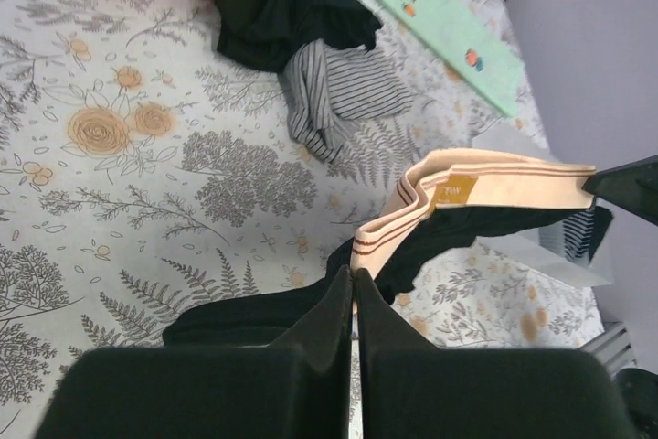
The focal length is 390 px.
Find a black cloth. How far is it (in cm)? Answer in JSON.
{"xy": [267, 26], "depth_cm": 36.4}
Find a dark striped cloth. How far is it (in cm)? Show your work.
Position in the image: (347, 89)
Edges: (305, 46), (359, 126)
Span in the image = sqrt((359 - 305)^2 + (126 - 46)^2) = 97 px
Real span ≈ 10.2 cm
Depth = focal length * real span / span in the image = 390 * 10.2 / 97 = 41.0 cm
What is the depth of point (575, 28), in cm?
75.2
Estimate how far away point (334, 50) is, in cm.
42.9
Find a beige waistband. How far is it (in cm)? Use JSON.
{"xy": [482, 168], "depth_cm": 26.8}
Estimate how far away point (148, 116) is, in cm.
32.2
